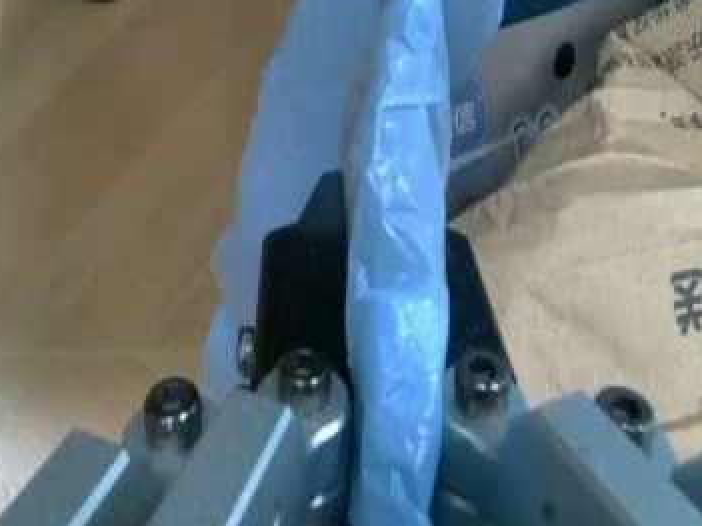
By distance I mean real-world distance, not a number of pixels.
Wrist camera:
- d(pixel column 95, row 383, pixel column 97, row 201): 176 mm
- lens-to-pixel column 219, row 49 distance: 909 mm
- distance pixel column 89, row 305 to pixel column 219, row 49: 330 mm
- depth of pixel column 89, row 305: 770 mm
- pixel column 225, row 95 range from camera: 893 mm
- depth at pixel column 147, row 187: 828 mm
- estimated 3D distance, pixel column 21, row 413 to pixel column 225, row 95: 405 mm
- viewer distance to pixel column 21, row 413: 719 mm
